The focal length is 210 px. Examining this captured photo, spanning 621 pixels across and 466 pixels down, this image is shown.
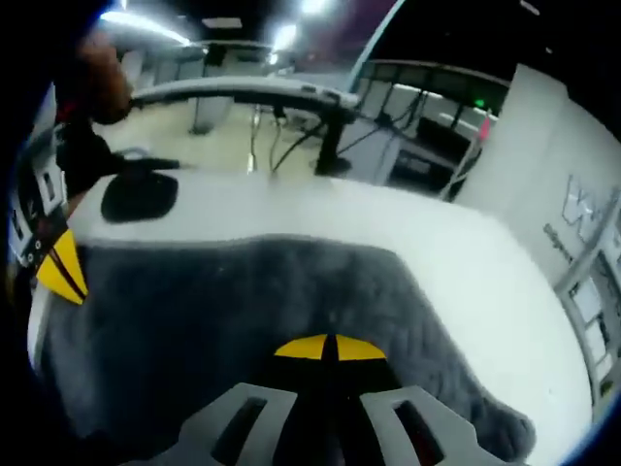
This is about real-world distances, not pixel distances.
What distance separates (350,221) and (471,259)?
0.216m

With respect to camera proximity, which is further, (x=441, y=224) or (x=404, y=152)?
(x=404, y=152)

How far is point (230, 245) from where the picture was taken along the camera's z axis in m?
0.154

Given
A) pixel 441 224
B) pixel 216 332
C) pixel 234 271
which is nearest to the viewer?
pixel 216 332

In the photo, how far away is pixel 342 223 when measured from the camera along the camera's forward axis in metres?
0.223

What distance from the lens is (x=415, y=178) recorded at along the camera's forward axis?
1908 mm

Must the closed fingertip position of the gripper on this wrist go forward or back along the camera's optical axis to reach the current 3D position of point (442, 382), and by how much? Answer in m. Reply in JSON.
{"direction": "back", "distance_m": 0.022}

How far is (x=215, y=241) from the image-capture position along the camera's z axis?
0.152 m

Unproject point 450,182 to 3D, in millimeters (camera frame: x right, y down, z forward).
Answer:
(1474, -695, 1989)

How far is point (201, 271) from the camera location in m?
0.125

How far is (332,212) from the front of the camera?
23.6 centimetres

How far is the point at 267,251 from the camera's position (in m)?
0.160

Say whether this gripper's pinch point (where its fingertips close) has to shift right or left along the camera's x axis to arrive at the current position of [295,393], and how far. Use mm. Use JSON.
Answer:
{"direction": "left", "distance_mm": 21}

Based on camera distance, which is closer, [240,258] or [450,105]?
[240,258]

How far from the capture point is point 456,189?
202.7 cm

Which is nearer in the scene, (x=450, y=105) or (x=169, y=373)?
(x=169, y=373)

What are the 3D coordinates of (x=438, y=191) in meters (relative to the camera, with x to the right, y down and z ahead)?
(1.347, -0.591, 2.105)

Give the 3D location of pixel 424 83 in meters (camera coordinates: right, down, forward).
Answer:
(1.883, -2.940, 2.644)

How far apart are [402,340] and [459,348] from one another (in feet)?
0.248

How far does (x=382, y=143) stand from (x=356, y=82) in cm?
178.3

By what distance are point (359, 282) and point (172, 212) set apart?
18.4cm

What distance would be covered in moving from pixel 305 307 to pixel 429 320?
11.0 cm

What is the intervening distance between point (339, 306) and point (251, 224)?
105mm

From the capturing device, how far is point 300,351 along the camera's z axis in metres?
0.086

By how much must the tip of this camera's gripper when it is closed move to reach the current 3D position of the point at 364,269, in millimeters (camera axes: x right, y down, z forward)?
(25, -32, 50)

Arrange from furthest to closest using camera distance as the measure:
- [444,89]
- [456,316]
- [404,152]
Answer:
[444,89] > [404,152] > [456,316]

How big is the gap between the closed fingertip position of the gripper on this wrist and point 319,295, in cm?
2.6
